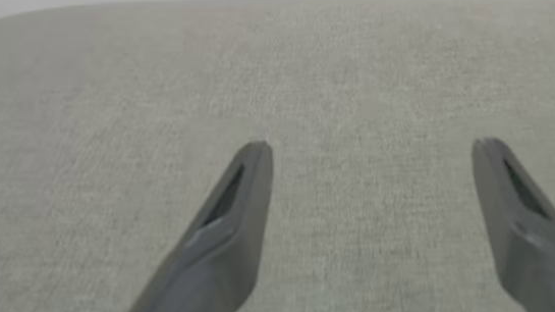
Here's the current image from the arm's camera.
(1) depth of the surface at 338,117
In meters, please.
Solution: 0.255 meters
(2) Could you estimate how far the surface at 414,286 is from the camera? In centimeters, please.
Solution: 18.2 centimeters
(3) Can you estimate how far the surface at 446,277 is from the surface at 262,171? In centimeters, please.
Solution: 11.2 centimeters
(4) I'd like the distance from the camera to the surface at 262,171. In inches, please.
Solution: 3.9 inches
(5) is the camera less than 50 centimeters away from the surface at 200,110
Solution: yes
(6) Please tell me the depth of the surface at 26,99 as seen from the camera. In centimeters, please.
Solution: 31.7 centimeters
